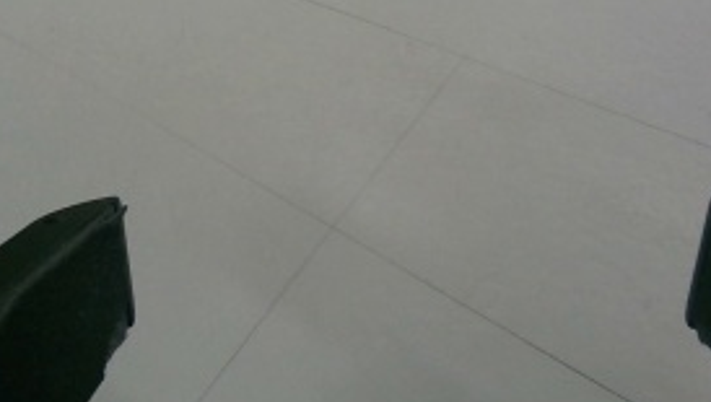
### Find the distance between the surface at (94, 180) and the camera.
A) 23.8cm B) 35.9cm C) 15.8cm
A

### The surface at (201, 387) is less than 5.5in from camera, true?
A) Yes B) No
B

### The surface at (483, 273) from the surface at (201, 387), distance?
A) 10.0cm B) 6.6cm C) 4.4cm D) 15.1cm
A

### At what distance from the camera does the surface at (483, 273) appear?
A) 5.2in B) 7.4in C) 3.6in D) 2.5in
B

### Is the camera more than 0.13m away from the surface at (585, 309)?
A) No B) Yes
B

